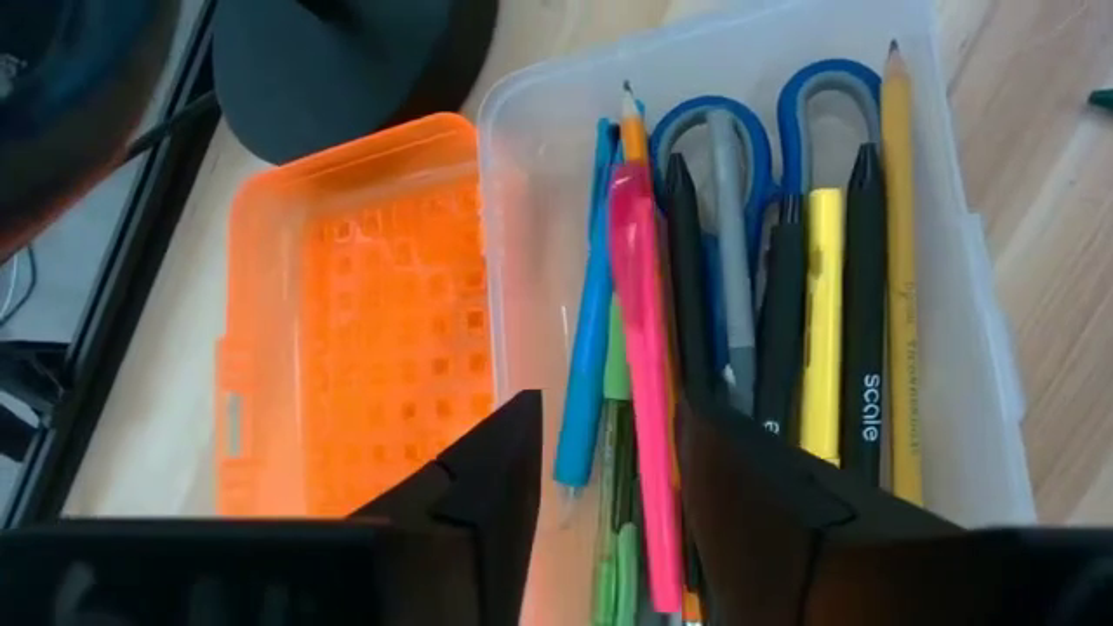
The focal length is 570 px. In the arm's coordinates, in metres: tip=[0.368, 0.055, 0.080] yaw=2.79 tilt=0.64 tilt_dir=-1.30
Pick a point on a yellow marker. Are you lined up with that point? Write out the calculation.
Yellow marker: pixel (825, 199)
Going straight down, the gripper lands at: (695, 412)
Error right in the image ~ 0.043 m
Error up in the image ~ 0.059 m
Image right, in the arm's axes = (cos(yaw), sin(yaw)) = (cos(2.79), sin(2.79)) = (-0.939, 0.344)
Image up, in the arm's axes = (-sin(yaw), cos(yaw)) = (-0.344, -0.939)
Move = error right * image right + error up * image up = 0.043 * (-0.939, 0.344) + 0.059 * (-0.344, -0.939) = (-0.061, -0.041) m
Goal = tip + move = (0.368, 0.055) + (-0.061, -0.041) = (0.307, 0.014) m
Distance to move = sqrt((-0.061)**2 + (-0.041)**2) = 0.073 m
Lined up (within 0.02 m)? 0.073 >= 0.02, so no
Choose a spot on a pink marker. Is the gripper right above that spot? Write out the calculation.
Pink marker: pixel (632, 237)
Going straight down, the gripper lands at: (695, 412)
Error right in the image ~ -0.009 m
Error up in the image ~ 0.052 m
Image right, in the arm's axes = (cos(yaw), sin(yaw)) = (cos(2.79), sin(2.79)) = (-0.939, 0.344)
Image up, in the arm's axes = (-sin(yaw), cos(yaw)) = (-0.344, -0.939)
Move = error right * image right + error up * image up = -0.009 * (-0.939, 0.344) + 0.052 * (-0.344, -0.939) = (-0.009, -0.052) m
Goal = tip + move = (0.368, 0.055) + (-0.009, -0.052) = (0.359, 0.003) m
Distance to move = sqrt((-0.009)**2 + (-0.052)**2) = 0.053 m
Lined up (within 0.02 m)? 0.053 >= 0.02, so no
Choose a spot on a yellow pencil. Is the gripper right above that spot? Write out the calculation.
Yellow pencil: pixel (898, 80)
Going straight down, the gripper lands at: (695, 412)
Error right in the image ~ 0.064 m
Error up in the image ~ 0.089 m
Image right, in the arm's axes = (cos(yaw), sin(yaw)) = (cos(2.79), sin(2.79)) = (-0.939, 0.344)
Image up, in the arm's axes = (-sin(yaw), cos(yaw)) = (-0.344, -0.939)
Move = error right * image right + error up * image up = 0.064 * (-0.939, 0.344) + 0.089 * (-0.344, -0.939) = (-0.091, -0.062) m
Goal = tip + move = (0.368, 0.055) + (-0.091, -0.062) = (0.277, -0.007) m
Distance to move = sqrt((-0.091)**2 + (-0.062)**2) = 0.110 m
Lined up (within 0.02 m)? 0.110 >= 0.02, so no
